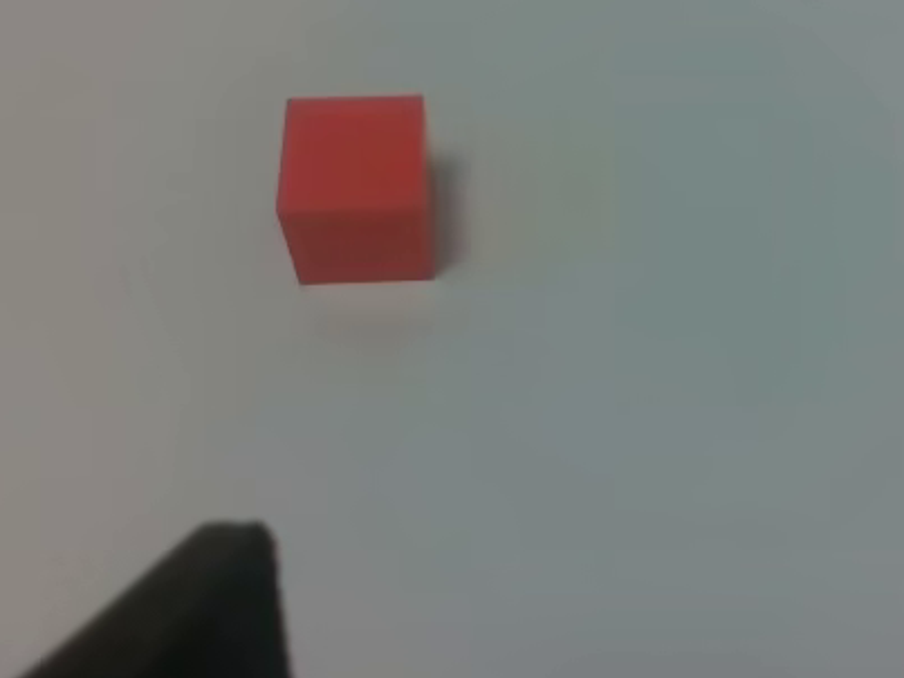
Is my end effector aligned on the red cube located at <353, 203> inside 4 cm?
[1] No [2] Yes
[1] No
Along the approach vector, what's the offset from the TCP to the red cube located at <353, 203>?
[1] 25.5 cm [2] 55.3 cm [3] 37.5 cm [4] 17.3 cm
[1] 25.5 cm
